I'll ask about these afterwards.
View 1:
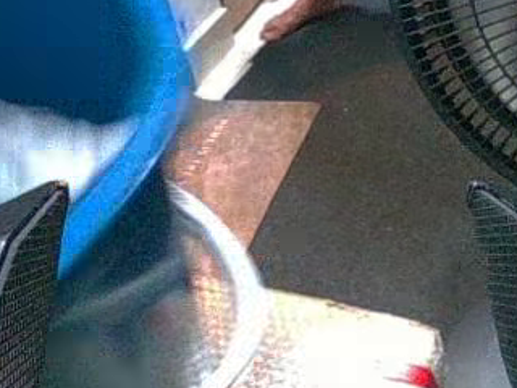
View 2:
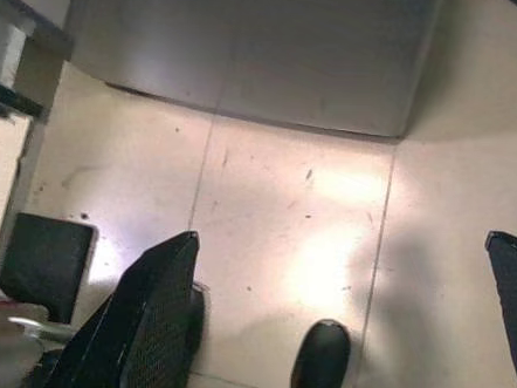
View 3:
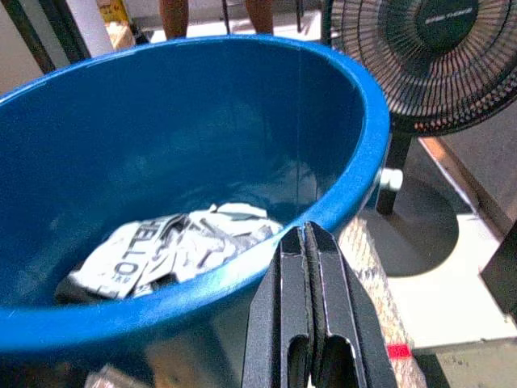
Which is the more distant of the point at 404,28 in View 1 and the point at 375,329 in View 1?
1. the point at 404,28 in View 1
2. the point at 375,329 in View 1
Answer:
2
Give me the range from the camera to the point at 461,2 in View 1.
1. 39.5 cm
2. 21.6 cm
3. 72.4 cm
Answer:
1
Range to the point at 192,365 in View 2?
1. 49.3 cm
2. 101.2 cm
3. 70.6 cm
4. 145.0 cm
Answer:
3
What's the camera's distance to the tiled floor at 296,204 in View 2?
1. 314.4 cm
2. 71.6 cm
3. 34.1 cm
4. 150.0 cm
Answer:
2
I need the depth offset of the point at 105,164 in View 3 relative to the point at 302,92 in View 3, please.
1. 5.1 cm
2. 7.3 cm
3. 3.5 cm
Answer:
1
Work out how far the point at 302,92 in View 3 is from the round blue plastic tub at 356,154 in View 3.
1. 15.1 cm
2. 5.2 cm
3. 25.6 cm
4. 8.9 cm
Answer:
1
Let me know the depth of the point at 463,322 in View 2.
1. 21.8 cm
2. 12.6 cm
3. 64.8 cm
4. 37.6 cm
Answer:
3
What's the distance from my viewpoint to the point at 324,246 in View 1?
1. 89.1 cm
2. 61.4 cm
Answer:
1
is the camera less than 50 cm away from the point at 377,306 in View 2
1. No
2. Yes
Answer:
1
